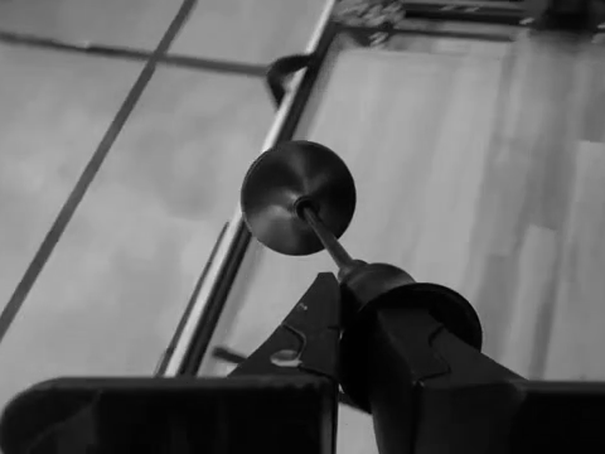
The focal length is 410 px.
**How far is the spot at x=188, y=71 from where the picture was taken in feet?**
about 7.3 ft

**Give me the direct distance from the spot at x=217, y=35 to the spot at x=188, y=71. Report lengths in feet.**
about 0.9 ft

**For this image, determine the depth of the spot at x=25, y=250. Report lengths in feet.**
about 6.4 ft

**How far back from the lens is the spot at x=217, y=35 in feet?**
about 7.5 ft

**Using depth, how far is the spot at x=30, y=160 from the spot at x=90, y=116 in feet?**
about 1.3 ft

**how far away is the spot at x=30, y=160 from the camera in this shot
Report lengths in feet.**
about 7.3 ft

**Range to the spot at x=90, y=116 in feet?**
about 7.4 ft

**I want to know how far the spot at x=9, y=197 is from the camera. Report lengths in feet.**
about 7.0 ft

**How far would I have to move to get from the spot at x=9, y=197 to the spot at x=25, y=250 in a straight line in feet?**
about 1.2 ft

